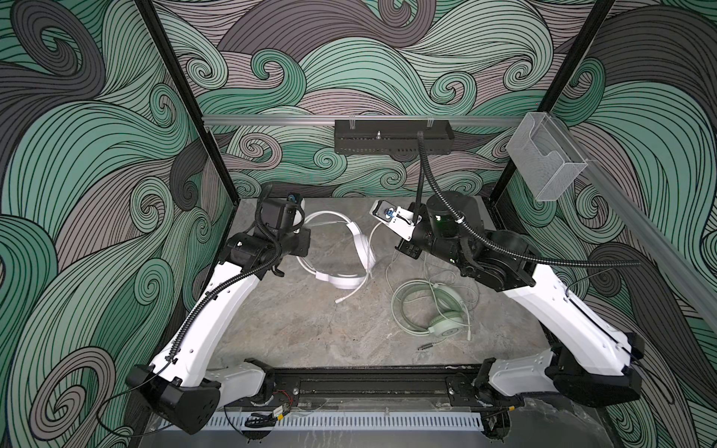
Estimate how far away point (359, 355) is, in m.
0.816
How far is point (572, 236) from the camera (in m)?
0.849
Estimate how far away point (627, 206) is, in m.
0.651
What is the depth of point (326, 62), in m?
0.856
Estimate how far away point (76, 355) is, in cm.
55.4
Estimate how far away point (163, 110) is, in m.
0.817
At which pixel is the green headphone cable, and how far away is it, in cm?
(396, 297), 93.1 cm
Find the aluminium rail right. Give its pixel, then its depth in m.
(648, 220), 0.624 m
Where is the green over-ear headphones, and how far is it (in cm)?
(448, 322), 78.6 cm
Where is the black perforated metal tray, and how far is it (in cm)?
(397, 137), 98.0 cm
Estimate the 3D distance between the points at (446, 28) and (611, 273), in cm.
81.6
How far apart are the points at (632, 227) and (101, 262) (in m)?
1.226
